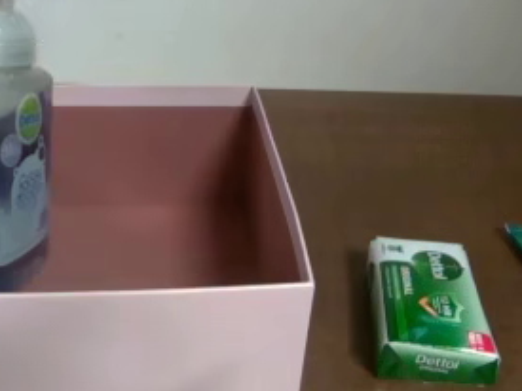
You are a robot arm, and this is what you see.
The green packet has a width of 55 millimetres.
